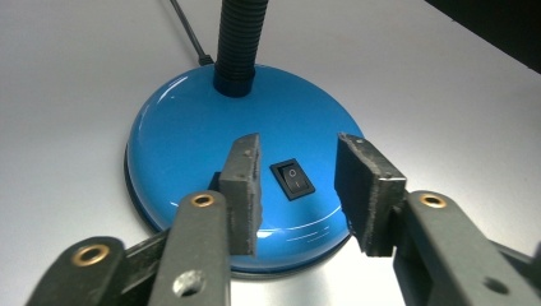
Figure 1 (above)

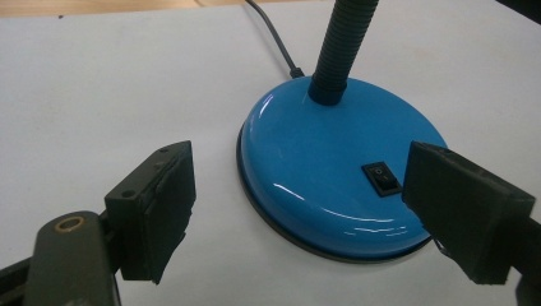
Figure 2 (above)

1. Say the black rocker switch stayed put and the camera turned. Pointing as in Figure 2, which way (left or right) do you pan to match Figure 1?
right
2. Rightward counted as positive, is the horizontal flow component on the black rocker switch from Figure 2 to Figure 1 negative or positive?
negative
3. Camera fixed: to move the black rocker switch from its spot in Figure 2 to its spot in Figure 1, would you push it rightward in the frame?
no
